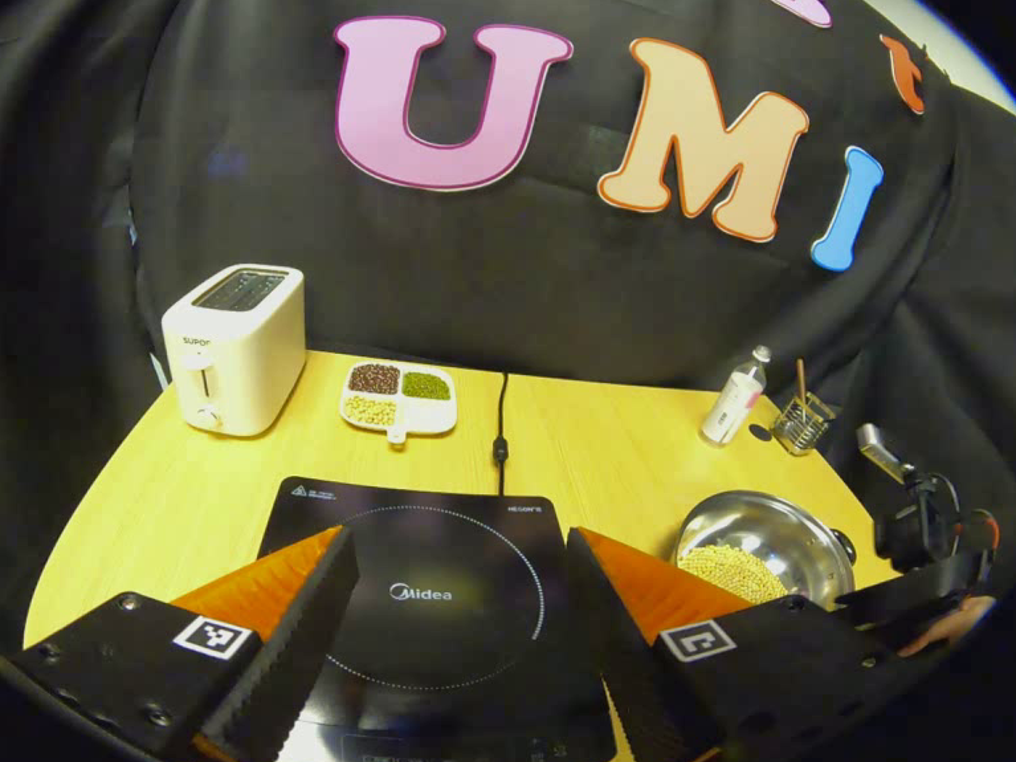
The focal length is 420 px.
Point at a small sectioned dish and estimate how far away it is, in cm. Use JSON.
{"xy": [394, 395], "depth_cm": 56.8}
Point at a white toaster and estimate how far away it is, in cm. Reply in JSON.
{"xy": [235, 320], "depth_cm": 41.4}
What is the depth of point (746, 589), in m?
0.303
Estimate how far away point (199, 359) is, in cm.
39.0
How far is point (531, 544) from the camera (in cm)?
33.7
